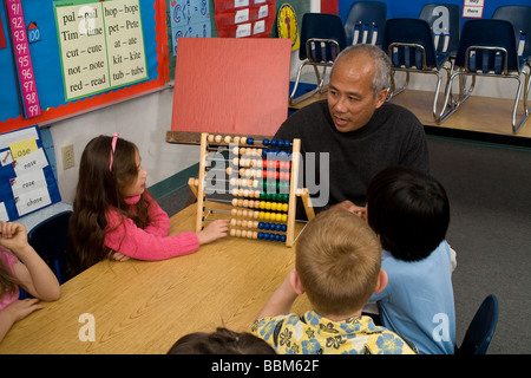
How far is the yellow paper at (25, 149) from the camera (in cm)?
259.6
